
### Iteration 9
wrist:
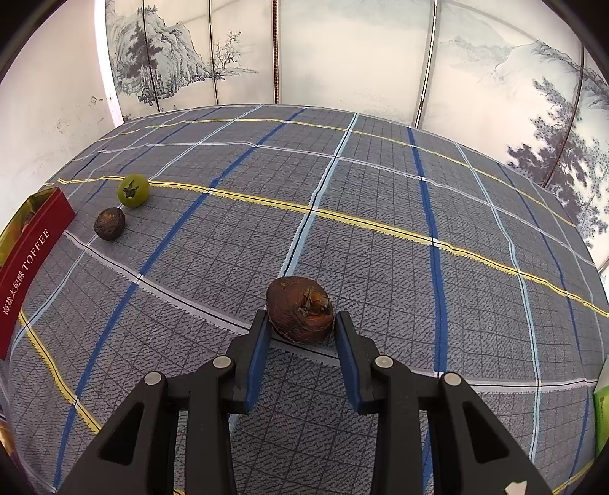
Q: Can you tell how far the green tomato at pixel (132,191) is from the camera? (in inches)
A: 7.2
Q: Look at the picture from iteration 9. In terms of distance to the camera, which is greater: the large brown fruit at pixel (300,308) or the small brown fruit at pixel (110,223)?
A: small brown fruit
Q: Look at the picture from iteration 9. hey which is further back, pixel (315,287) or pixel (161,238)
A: pixel (161,238)

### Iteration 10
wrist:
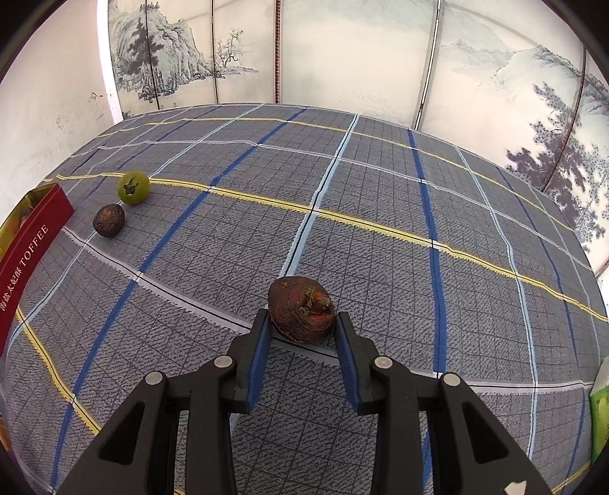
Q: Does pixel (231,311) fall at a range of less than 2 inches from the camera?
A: No.
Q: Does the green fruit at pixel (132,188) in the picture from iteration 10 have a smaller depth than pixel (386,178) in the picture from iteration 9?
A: Yes.
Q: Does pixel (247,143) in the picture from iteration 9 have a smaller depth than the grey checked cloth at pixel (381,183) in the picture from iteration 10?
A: No.
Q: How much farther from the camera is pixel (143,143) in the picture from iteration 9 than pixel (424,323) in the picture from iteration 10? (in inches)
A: 7.9
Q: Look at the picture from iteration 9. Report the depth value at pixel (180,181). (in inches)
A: 9.0
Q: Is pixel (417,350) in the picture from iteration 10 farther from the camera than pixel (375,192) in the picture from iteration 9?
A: No.
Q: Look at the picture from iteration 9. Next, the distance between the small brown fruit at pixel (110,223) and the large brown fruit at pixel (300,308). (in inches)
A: 7.6
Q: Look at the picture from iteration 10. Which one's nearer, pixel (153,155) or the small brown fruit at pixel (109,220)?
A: small brown fruit at pixel (109,220)
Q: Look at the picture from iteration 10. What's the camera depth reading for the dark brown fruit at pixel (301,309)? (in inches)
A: 4.3
